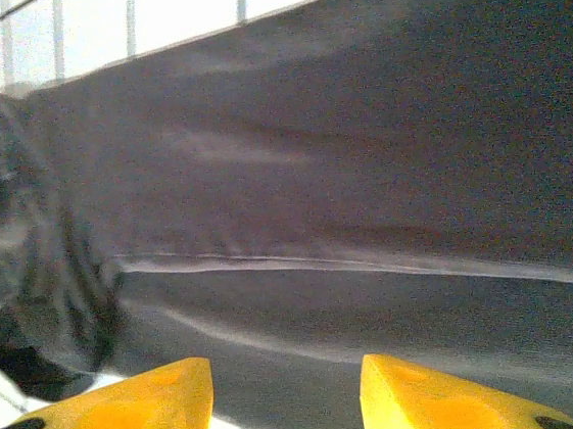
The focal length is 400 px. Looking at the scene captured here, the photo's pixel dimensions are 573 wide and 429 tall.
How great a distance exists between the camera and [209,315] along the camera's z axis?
0.757 feet

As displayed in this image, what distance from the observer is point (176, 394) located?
0.069 meters

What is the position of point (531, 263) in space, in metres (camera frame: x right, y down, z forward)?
(0.088, 0.018, 0.146)

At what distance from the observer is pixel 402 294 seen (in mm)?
173

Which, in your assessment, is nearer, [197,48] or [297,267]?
[297,267]

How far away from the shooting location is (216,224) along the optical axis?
0.224 metres

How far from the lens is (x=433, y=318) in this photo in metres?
0.166

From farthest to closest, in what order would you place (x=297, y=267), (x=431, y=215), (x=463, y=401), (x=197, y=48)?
(x=197, y=48) → (x=297, y=267) → (x=431, y=215) → (x=463, y=401)

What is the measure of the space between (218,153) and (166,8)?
0.103 metres

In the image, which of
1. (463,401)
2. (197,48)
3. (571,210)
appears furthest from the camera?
(197,48)

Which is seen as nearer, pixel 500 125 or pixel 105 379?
pixel 500 125

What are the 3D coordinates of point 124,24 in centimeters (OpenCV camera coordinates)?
(-11.2, -13.1, 27.8)

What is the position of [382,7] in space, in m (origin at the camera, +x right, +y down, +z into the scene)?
(0.041, -0.087, 0.173)

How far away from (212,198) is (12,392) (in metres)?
0.382

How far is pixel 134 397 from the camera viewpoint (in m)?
0.069

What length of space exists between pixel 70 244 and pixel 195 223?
117 millimetres

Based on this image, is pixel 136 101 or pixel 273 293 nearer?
pixel 273 293

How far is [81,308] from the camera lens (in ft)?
0.923

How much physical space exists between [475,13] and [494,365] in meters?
0.133

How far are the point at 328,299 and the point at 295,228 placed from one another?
3.8 cm

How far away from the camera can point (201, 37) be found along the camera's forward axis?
237 millimetres

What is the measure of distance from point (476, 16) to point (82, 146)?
26.0cm

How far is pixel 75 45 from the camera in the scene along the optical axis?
0.316m
